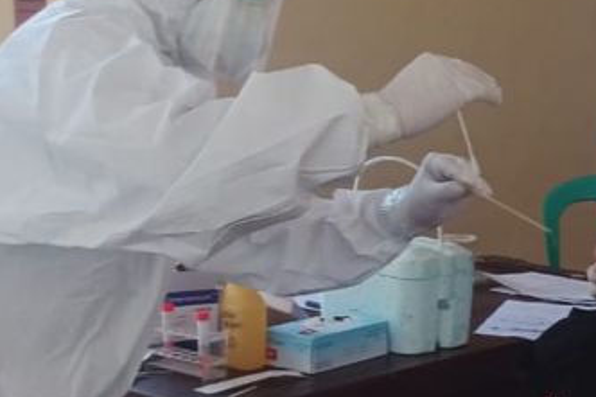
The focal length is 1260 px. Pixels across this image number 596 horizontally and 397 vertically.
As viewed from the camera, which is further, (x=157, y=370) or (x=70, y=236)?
(x=157, y=370)

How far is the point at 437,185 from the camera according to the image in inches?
60.1

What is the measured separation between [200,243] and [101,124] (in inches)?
6.2

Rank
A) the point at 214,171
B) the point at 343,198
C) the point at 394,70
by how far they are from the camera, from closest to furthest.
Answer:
the point at 214,171, the point at 343,198, the point at 394,70

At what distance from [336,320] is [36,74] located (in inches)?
33.8

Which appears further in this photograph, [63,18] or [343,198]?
[343,198]

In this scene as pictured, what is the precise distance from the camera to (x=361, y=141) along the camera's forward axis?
4.40ft

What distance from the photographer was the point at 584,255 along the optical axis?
12.7 feet

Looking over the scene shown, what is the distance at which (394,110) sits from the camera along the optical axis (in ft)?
4.59

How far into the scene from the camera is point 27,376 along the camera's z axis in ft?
4.73

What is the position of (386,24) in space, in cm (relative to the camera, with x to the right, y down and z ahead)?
(22, -43, 315)

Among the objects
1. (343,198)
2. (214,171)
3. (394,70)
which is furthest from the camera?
(394,70)

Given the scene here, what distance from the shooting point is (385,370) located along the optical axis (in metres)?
1.99

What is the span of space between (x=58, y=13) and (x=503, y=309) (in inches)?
48.6

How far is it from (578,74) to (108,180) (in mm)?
2615

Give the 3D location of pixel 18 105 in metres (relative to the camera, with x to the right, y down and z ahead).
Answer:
(-0.30, -0.10, 1.38)

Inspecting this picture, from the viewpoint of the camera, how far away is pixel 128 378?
1551mm

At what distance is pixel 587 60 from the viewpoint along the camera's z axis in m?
3.71

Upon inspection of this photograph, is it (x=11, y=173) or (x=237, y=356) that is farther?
(x=237, y=356)

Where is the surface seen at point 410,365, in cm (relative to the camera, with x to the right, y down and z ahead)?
(18, 27, 203)

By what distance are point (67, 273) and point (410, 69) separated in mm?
453

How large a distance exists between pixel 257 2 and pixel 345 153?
31 cm

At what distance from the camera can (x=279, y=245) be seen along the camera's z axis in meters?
1.69
